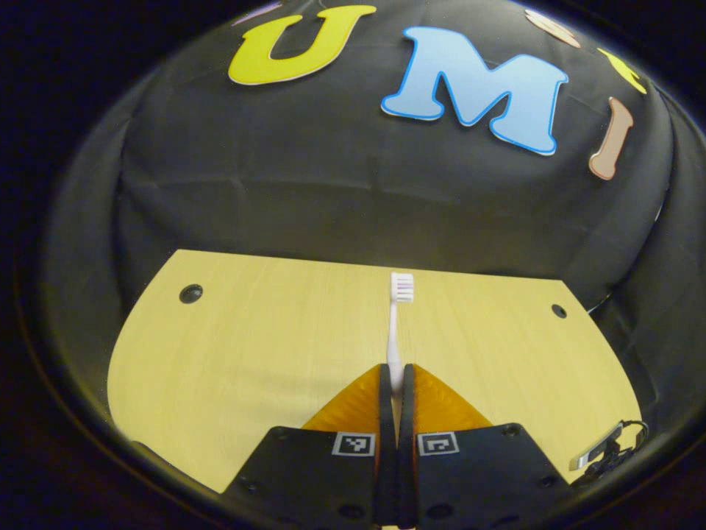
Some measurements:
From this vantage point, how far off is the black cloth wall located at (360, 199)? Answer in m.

Somewhere near 0.505 metres.

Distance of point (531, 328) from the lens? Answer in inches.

Close to 15.9 inches.

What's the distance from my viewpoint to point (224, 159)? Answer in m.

0.469 metres or so.

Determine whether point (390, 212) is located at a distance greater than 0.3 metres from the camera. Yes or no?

Yes

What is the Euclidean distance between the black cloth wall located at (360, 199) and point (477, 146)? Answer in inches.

roughly 11.4 inches

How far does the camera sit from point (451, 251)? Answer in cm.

About 55.8 centimetres from the camera.

